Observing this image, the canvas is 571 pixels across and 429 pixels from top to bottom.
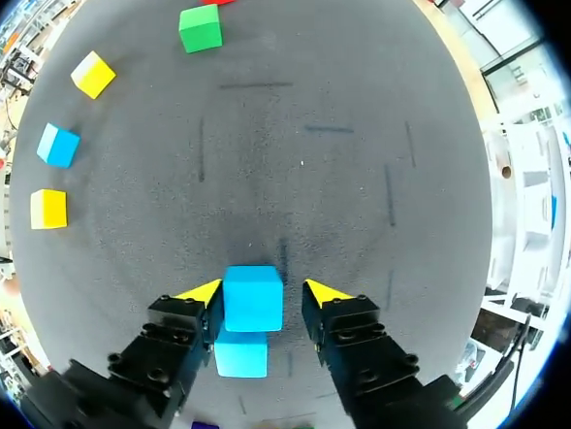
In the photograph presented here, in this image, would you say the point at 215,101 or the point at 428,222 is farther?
the point at 428,222

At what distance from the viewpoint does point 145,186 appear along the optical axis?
0.112m

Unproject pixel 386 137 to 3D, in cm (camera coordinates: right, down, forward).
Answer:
(7.7, -5.8, 13.5)

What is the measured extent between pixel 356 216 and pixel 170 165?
126 millimetres

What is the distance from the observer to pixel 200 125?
4.58 inches

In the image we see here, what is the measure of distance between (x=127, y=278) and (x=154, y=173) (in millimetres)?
79

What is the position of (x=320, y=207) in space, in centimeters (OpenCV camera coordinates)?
(2.2, -0.5, 12.8)

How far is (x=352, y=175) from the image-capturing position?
5.15 inches

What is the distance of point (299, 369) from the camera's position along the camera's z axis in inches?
5.07

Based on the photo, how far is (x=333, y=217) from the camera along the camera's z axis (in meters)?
0.129

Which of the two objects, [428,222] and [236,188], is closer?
[236,188]

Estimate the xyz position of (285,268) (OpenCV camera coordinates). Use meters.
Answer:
(0.000, 0.034, 0.126)

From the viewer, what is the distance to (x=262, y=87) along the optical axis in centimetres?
12.1

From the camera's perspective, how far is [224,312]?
0.094 metres

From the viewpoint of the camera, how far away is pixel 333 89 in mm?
128

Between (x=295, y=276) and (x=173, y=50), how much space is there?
0.660ft

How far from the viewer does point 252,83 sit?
12.0 cm

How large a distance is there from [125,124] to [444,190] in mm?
270

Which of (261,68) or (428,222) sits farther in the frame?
(428,222)

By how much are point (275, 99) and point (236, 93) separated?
0.028 m

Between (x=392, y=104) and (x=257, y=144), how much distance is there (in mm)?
118
